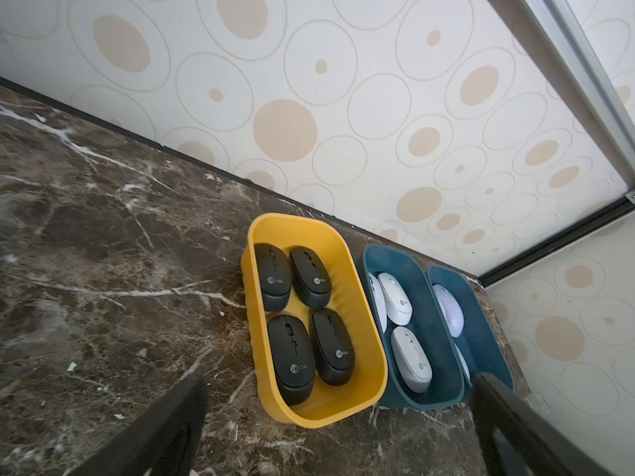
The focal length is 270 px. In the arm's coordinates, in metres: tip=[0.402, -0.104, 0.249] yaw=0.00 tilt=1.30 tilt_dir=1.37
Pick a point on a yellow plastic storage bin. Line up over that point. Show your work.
Yellow plastic storage bin: pixel (365, 382)
Going straight down, the gripper lands at: (183, 464)
Error right in the picture ≈ 0.180 m
Error up in the picture ≈ 0.083 m
Picture right, in the arm's axes = (cos(yaw), sin(yaw)) = (cos(0.00), sin(0.00)) = (1.000, 0.000)
Picture up, in the arm's axes = (-sin(yaw), cos(yaw)) = (0.000, 1.000)
Move = error right × picture right + error up × picture up = 0.180 × (1.000, 0.000) + 0.083 × (0.000, 1.000) = (0.180, 0.083) m
New position = tip + move = (0.402, -0.104) + (0.180, 0.083) = (0.582, -0.021) m
Distance to move = √(0.180² + 0.083²) = 0.198 m
Lined up already (within 0.02 m)? 0.198 ≥ 0.02, so no
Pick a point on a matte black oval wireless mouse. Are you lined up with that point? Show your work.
Matte black oval wireless mouse: pixel (312, 283)
Going straight down, the gripper lands at: (183, 464)
Error right in the picture ≈ 0.095 m
Error up in the picture ≈ 0.196 m
Picture right, in the arm's axes = (cos(yaw), sin(yaw)) = (cos(0.00), sin(0.00)) = (1.000, 0.000)
Picture up, in the arm's axes = (-sin(yaw), cos(yaw)) = (0.000, 1.000)
Move = error right × picture right + error up × picture up = 0.095 × (1.000, 0.000) + 0.196 × (0.000, 1.000) = (0.095, 0.196) m
New position = tip + move = (0.402, -0.104) + (0.095, 0.196) = (0.497, 0.092) m
Distance to move = √(0.095² + 0.196²) = 0.218 m
Lined up (within 0.02 m)? 0.218 ≥ 0.02, so no
